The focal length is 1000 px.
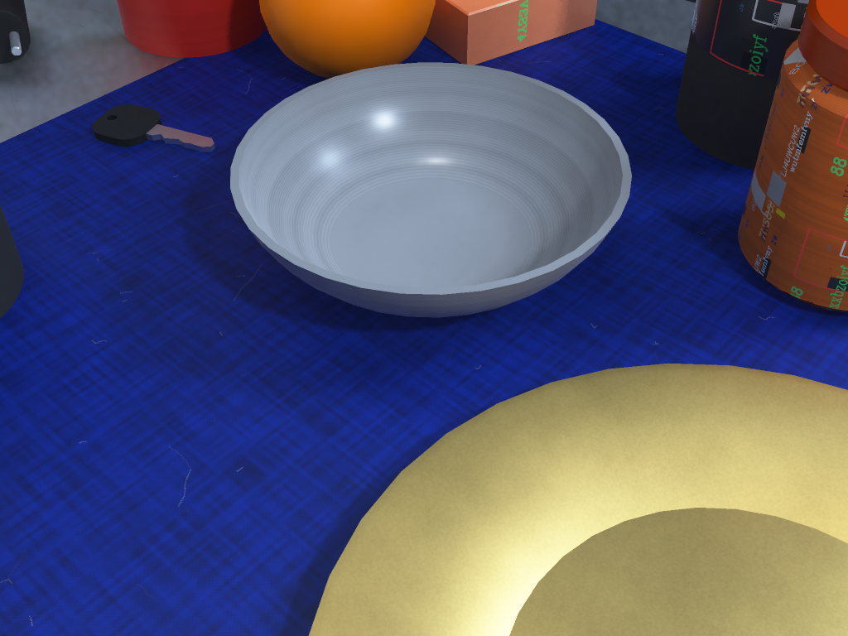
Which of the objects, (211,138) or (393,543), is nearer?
(393,543)

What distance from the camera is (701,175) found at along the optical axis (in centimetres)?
39.8

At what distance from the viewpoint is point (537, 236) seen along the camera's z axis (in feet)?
1.186

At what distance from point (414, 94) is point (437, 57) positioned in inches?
3.30

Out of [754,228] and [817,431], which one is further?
[754,228]

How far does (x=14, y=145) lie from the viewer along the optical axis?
41.6 centimetres

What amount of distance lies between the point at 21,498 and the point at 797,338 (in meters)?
0.247

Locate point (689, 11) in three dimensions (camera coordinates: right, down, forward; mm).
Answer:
(133, -154, 501)

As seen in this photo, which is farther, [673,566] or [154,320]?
[154,320]

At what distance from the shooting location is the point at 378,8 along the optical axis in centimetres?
40.7

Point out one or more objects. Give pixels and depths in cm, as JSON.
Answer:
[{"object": "bowl", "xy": [431, 186], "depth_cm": 38.6}]

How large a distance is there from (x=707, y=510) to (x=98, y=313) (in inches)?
8.17

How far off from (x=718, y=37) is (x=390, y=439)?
204 millimetres

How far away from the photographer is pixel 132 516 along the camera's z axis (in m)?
0.280

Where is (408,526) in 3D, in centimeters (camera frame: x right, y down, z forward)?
(-0.4, 5.4, 26.2)

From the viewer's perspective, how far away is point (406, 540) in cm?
25.9

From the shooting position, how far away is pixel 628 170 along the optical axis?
33.7cm

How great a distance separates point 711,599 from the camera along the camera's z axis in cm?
25.6
